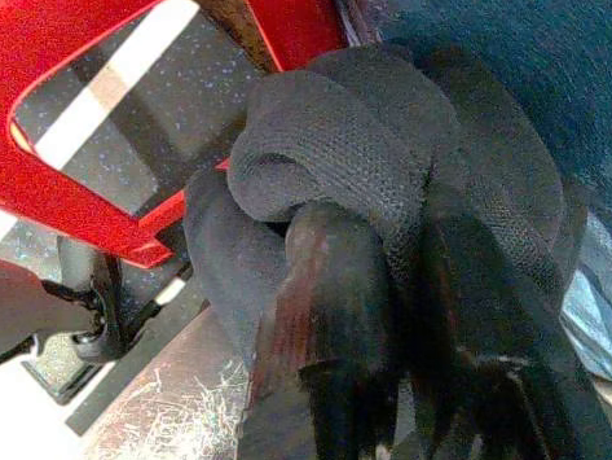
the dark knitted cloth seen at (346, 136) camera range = 8.1 cm
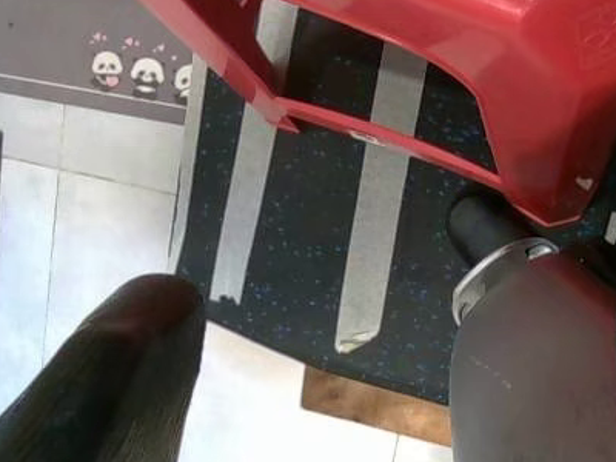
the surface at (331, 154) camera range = 61.9 cm
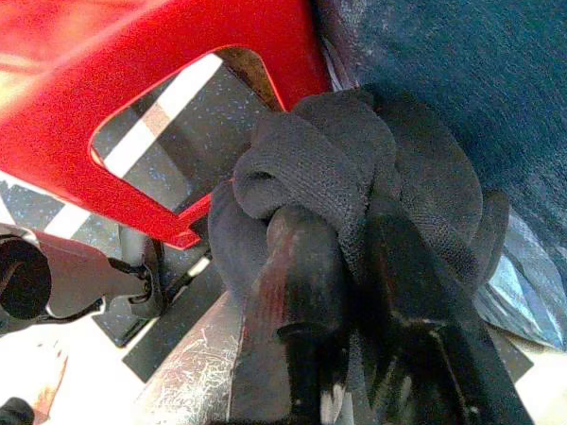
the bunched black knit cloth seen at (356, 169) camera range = 8.4 cm
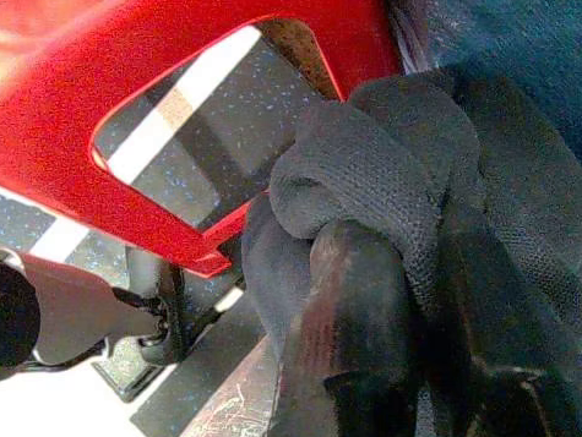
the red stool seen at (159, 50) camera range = 27.7 cm
